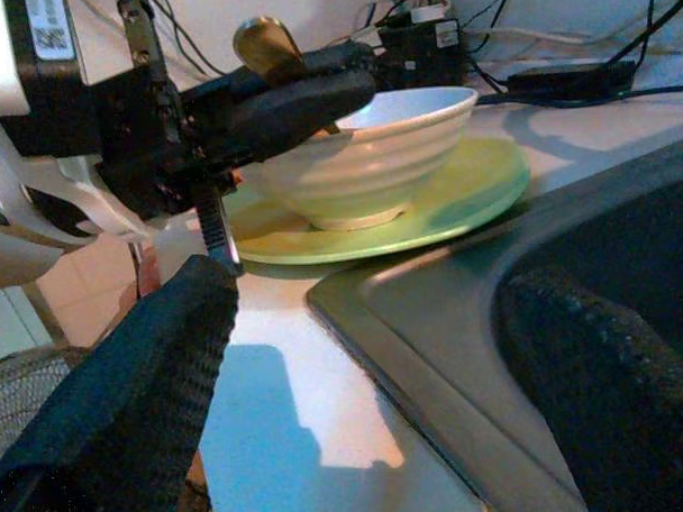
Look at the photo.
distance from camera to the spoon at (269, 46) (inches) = 6.2
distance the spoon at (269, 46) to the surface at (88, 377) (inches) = 5.2
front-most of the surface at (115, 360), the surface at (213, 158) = surface at (115, 360)
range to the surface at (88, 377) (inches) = 2.4
